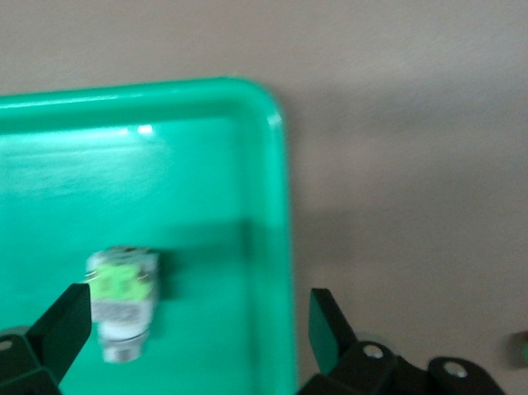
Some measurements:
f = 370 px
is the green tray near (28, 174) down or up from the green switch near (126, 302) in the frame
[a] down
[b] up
b
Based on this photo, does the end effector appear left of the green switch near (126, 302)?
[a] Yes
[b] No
b
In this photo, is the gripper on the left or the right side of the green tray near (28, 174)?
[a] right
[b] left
a
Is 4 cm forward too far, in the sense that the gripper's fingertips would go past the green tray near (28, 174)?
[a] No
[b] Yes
a
